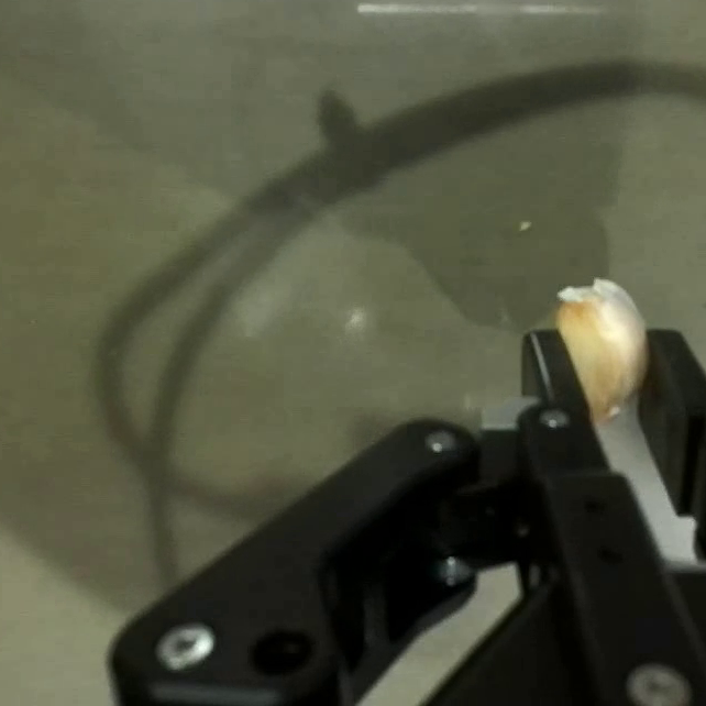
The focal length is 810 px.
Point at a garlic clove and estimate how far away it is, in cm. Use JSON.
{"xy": [598, 317], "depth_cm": 16.3}
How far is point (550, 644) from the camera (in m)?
0.084
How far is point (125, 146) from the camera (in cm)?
18.0
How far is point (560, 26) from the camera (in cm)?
17.3
